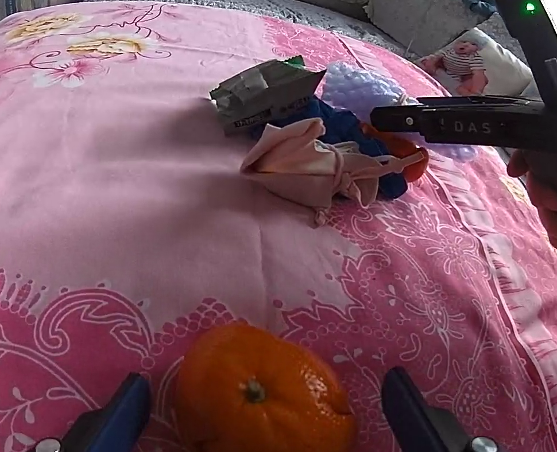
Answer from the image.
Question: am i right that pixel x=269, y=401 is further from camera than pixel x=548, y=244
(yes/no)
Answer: no

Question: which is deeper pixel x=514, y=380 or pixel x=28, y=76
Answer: pixel x=28, y=76

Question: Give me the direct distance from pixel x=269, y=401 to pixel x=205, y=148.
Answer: 17 centimetres

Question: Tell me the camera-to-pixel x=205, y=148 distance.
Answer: 22 centimetres

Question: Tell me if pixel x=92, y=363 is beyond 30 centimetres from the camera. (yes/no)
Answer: no

